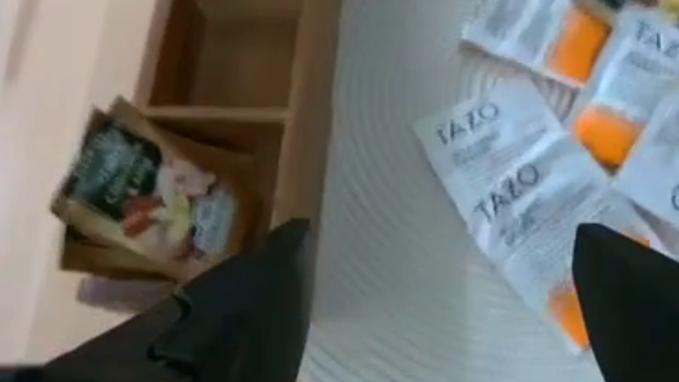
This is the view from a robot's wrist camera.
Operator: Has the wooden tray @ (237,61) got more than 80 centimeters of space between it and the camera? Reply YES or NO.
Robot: NO
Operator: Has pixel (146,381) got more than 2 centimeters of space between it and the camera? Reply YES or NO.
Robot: YES
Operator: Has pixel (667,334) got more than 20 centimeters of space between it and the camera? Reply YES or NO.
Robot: NO
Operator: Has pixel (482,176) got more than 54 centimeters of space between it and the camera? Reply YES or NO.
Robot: NO
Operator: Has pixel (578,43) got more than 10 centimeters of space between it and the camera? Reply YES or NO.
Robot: YES
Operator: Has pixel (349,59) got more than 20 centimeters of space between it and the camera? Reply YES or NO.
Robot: YES
